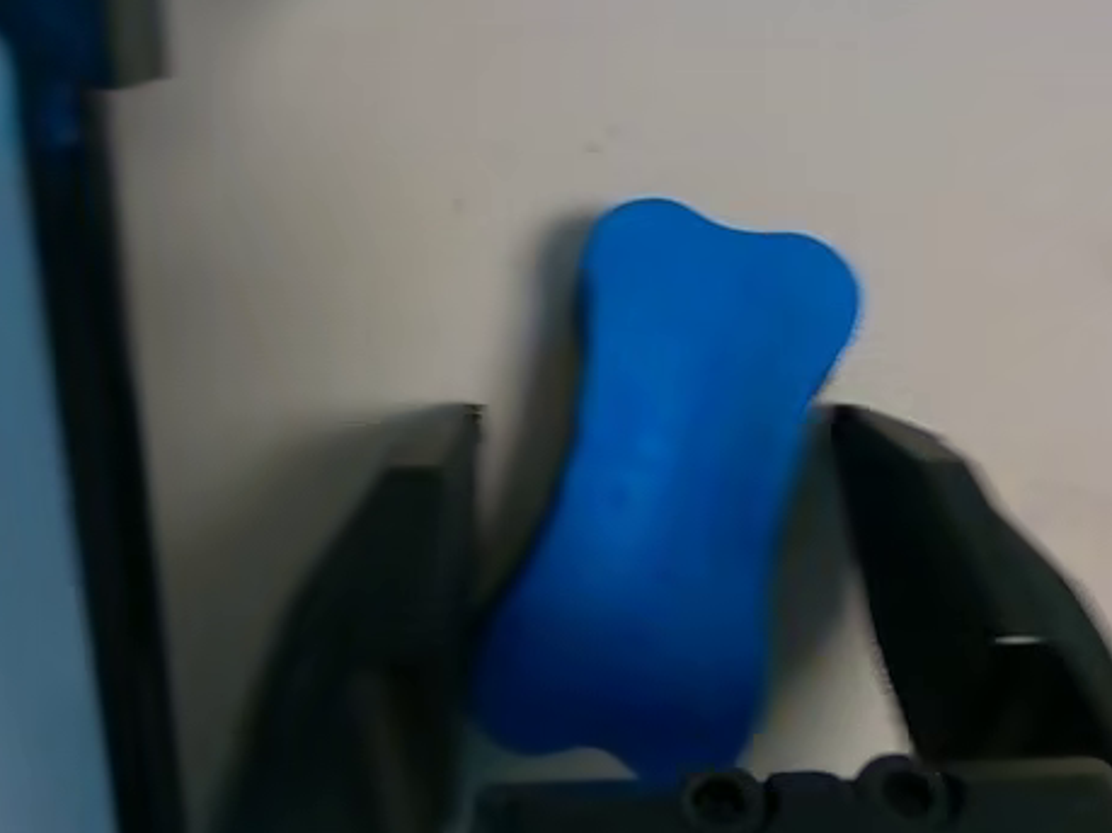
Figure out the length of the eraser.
7.1 centimetres
